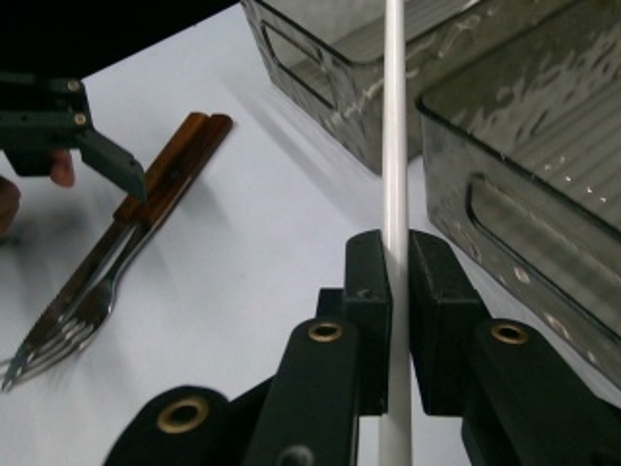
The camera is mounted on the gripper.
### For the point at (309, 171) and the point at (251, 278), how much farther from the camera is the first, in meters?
0.04 m

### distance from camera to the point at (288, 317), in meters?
0.21 m

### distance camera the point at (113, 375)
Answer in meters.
0.22 m

